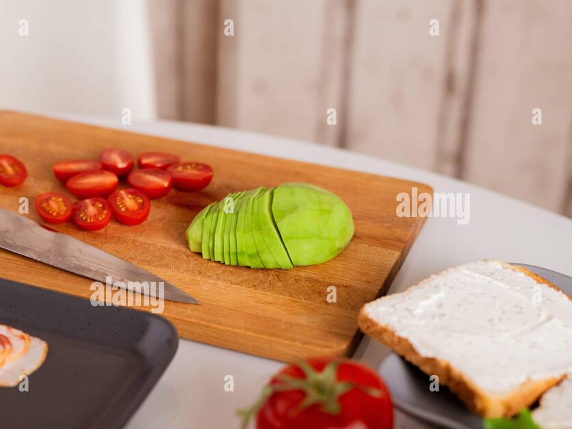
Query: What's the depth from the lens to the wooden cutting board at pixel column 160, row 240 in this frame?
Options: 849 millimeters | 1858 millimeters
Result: 849 millimeters
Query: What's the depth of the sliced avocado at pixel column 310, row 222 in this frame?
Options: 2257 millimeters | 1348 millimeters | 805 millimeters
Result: 805 millimeters
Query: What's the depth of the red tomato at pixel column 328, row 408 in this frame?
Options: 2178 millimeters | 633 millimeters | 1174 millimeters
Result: 633 millimeters
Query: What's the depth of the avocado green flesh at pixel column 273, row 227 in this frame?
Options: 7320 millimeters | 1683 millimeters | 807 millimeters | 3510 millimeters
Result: 807 millimeters
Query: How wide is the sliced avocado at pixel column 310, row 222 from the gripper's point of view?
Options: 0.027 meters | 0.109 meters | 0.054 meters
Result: 0.054 meters
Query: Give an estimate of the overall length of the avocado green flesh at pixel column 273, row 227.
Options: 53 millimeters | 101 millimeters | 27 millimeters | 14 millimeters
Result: 101 millimeters
